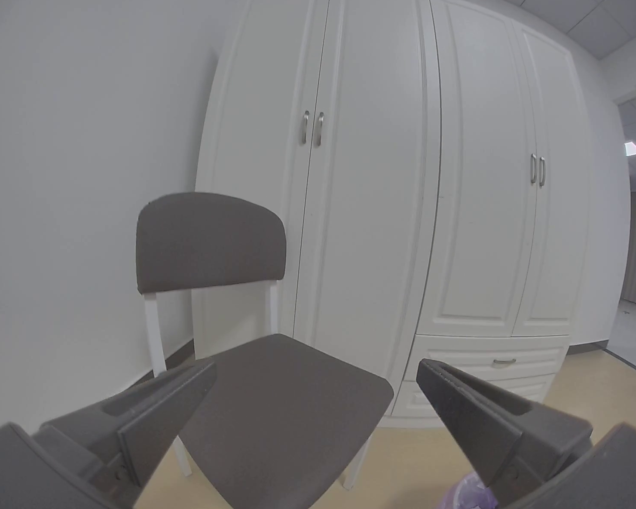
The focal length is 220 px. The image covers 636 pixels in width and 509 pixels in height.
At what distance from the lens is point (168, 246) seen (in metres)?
0.37

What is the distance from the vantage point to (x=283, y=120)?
2.099 ft

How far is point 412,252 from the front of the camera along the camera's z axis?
647mm

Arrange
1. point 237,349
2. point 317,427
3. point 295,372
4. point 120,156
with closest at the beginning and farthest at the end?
point 317,427 → point 295,372 → point 237,349 → point 120,156

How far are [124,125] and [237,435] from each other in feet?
3.01

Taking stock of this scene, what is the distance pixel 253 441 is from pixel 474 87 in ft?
3.59

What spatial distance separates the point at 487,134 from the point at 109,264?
51.93 inches

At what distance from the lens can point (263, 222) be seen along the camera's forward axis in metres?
0.57

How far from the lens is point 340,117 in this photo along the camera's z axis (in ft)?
2.04

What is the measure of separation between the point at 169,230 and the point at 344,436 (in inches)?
18.73

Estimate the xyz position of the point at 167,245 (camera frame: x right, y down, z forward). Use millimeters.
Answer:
(-285, -17, 373)

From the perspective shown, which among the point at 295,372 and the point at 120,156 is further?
the point at 120,156

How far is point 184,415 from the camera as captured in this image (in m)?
0.06

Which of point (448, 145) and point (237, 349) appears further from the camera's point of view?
point (448, 145)

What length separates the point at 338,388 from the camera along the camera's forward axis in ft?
1.35

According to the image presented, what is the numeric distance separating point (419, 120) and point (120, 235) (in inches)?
41.46

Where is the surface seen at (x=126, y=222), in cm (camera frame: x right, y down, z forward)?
(-66.9, -11.2, 62.3)

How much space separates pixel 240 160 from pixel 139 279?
0.49m

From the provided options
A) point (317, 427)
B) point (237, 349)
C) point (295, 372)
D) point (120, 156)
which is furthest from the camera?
point (120, 156)

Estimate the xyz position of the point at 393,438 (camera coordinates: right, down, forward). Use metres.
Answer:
(0.294, 0.712, 0.685)

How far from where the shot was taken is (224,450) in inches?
9.21

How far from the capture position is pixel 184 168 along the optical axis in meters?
0.88

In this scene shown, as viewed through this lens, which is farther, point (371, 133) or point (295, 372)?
point (371, 133)
